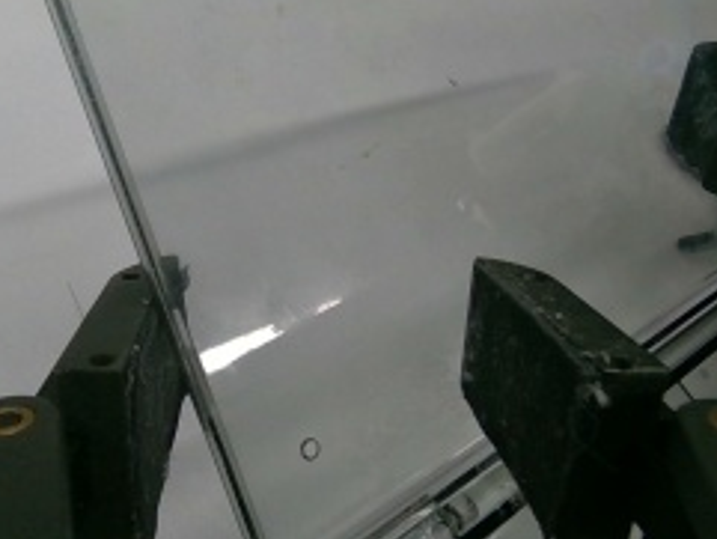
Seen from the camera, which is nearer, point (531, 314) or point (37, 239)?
point (531, 314)

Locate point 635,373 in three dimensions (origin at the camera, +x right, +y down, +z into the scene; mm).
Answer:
(29, 11, 73)

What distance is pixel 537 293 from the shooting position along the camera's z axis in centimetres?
9.3

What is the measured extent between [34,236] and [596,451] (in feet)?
0.406

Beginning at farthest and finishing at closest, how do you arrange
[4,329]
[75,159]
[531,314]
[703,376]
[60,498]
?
[703,376] > [75,159] > [4,329] > [531,314] > [60,498]

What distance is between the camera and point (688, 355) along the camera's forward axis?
0.129 metres

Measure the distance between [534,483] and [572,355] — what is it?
1.8 centimetres

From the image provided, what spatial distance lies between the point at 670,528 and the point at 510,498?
0.108 feet

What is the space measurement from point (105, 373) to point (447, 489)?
0.057 meters

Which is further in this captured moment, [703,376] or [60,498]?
[703,376]

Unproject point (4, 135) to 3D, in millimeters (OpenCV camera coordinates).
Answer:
(-87, -33, 150)

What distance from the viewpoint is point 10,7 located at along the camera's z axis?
0.171 metres

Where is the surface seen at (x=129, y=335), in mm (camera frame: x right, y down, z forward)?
(-29, 8, 78)

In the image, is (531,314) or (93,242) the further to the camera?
(93,242)

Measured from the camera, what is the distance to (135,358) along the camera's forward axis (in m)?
0.075

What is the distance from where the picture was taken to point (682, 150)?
7.53 inches

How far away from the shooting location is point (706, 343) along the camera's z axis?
0.457 ft

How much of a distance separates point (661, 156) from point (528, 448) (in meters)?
0.130

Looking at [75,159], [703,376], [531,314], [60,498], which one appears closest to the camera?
[60,498]

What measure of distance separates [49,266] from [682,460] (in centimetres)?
12.6

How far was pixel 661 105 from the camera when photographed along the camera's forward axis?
0.628 ft

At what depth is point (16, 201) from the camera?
0.143 m

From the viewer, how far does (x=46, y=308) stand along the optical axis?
0.439 feet
